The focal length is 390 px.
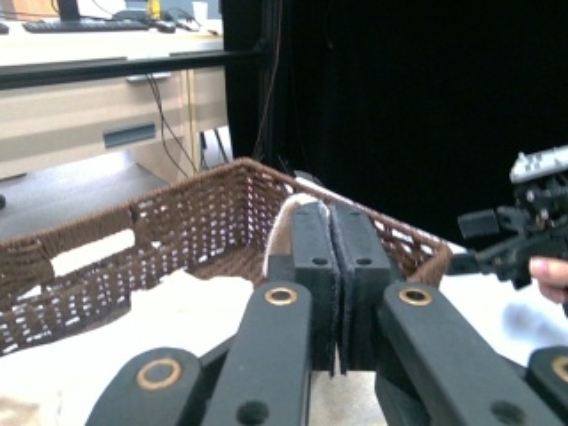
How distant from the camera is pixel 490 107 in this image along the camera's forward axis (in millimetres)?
1092

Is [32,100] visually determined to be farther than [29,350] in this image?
Yes

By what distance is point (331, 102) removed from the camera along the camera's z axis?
5.097ft

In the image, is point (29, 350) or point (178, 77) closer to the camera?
point (29, 350)

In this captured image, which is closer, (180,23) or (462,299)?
(462,299)

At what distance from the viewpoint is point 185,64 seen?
4.214 feet

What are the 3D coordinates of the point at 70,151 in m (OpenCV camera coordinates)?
(-0.791, -0.226, 1.421)

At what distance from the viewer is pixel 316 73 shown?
1.553 meters

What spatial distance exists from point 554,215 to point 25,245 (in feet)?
1.496

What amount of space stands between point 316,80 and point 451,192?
70.0 cm

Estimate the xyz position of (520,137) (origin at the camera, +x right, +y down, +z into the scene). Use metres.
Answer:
(0.654, -0.208, 1.054)

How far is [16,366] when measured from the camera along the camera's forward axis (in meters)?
0.315

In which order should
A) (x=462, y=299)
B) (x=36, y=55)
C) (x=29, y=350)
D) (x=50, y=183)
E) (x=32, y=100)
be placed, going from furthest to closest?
(x=50, y=183) → (x=32, y=100) → (x=36, y=55) → (x=462, y=299) → (x=29, y=350)

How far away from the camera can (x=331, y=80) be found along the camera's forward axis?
1524 millimetres

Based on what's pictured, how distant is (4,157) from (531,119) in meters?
1.618

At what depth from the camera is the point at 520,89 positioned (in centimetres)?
101.8

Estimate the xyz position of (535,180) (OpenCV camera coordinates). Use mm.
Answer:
(231, -30, 351)

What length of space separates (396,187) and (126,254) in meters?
1.199

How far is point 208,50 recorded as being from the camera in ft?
4.819

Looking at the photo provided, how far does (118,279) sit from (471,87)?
1.109 meters

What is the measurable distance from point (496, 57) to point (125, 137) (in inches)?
51.98

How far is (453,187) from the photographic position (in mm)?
1254

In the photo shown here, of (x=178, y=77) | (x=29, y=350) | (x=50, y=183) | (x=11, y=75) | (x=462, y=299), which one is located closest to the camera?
(x=29, y=350)
